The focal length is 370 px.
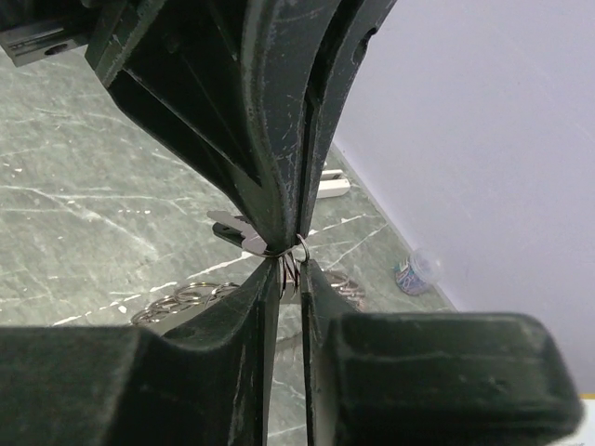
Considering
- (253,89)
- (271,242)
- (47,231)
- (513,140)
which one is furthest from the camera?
(513,140)

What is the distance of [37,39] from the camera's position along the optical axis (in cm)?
8.9

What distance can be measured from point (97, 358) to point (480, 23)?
1.992 feet

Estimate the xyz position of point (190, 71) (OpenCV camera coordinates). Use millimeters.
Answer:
(-32, -41, 100)

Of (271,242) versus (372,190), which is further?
(372,190)

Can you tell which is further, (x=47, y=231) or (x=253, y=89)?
(x=47, y=231)

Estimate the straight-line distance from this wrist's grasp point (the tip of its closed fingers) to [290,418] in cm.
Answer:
31.4

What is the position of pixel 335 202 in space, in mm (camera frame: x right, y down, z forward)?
(52, -31, 627)

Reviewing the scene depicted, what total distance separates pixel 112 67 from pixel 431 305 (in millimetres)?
585

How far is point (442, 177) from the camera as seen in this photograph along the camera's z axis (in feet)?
1.955

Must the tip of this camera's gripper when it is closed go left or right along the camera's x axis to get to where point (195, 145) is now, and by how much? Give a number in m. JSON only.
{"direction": "left", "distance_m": 0.034}

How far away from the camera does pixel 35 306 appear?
0.346m

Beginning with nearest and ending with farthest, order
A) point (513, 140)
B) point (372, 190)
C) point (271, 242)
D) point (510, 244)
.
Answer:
point (271, 242) < point (513, 140) < point (510, 244) < point (372, 190)

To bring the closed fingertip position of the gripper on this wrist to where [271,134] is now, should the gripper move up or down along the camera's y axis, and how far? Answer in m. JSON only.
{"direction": "up", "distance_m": 0.037}

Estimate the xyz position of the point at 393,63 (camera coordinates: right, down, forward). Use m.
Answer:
(0.150, -0.263, 0.610)

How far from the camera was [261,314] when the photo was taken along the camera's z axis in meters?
0.098

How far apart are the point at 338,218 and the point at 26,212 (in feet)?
1.373

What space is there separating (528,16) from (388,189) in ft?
1.065

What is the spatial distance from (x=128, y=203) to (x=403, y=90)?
1.505ft

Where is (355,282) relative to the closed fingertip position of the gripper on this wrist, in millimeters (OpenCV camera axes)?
(79, 75, 398)

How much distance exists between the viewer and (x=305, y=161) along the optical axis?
0.106 metres

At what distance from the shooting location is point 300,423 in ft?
1.296

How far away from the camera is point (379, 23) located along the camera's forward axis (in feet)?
0.285

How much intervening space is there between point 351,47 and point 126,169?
46.3 centimetres

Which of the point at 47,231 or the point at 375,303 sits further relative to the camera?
the point at 375,303

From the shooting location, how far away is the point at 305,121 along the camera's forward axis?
95 millimetres

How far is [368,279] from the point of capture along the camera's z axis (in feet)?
1.839
